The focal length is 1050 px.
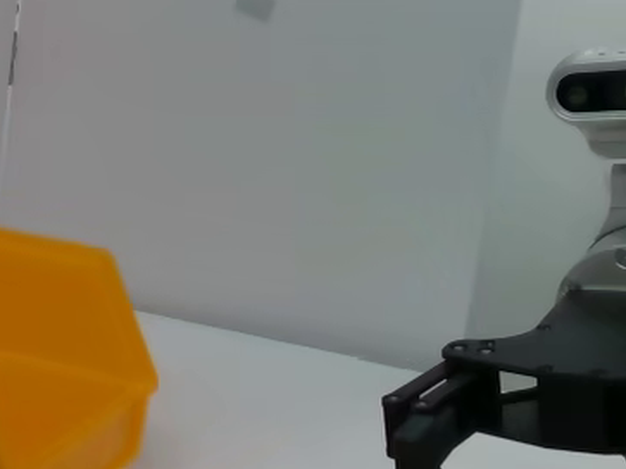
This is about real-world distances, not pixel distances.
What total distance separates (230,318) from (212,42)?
0.741 ft

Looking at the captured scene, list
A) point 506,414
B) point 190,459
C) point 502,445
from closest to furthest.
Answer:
point 506,414 → point 190,459 → point 502,445

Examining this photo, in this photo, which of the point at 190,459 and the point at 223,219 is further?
the point at 223,219

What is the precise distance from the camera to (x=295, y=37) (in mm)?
827

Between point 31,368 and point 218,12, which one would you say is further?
point 218,12

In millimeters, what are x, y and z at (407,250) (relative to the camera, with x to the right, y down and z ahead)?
(75, 13, 835)

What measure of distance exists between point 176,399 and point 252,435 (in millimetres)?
67

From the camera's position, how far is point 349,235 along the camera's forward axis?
2.757ft

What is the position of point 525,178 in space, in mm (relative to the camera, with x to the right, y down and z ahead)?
(532, -142, 2655)

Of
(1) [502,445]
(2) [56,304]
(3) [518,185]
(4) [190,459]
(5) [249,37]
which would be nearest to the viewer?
(2) [56,304]

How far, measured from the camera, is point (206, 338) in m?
0.819

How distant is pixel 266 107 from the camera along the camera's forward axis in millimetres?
838

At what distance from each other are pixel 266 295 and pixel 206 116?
154mm

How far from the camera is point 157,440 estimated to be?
61.4cm

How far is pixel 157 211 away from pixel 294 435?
0.914 feet

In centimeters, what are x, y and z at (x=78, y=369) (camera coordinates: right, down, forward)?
(-11.6, 6.7, 52.1)

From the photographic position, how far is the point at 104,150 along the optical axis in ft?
2.840

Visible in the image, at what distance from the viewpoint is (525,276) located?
270.2cm

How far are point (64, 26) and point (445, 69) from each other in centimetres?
31.5

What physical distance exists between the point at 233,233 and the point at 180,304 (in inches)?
2.96

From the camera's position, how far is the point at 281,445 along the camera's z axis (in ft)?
2.088

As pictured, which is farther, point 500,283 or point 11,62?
point 500,283

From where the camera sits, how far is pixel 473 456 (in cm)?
66.7
